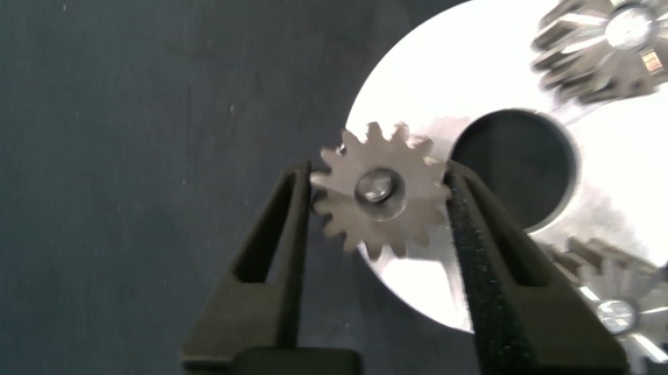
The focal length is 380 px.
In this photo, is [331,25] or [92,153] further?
[92,153]

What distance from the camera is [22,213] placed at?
0.626ft

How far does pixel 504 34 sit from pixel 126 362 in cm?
22.9

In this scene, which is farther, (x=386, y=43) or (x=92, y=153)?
(x=92, y=153)

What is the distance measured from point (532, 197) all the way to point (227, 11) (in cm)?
15.1

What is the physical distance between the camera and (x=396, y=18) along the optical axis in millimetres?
153

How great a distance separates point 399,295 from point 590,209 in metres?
0.084

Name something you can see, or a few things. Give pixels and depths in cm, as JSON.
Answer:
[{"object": "flat white round disc", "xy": [626, 172], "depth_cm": 14.2}]

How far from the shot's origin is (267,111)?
166mm

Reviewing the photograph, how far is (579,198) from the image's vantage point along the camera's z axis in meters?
0.147

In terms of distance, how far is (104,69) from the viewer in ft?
0.573

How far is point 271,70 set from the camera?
163mm

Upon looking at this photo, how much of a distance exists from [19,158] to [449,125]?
203 millimetres

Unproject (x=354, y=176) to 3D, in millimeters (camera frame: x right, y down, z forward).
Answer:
(6, -3, 111)

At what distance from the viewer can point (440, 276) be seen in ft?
0.512

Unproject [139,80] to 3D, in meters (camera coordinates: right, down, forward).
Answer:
(-0.088, -0.048, 0.173)

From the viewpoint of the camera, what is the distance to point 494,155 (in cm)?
15.3

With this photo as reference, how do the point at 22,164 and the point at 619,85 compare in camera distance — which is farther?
the point at 22,164
